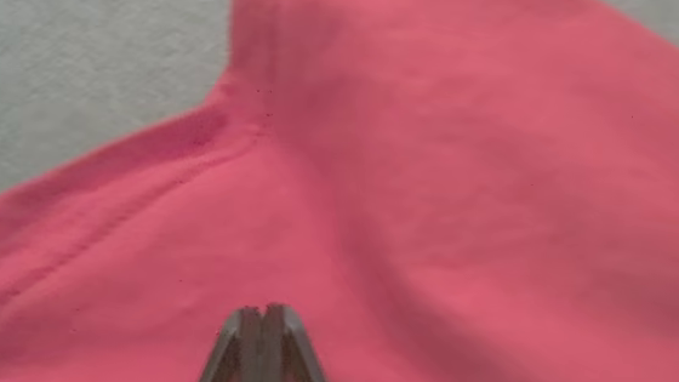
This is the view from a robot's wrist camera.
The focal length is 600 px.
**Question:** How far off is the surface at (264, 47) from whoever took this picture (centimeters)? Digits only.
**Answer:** 12.6

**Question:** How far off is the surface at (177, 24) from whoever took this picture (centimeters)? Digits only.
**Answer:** 19.8

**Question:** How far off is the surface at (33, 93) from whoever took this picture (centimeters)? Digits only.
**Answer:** 18.1

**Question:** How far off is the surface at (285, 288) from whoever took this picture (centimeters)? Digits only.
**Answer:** 10.3

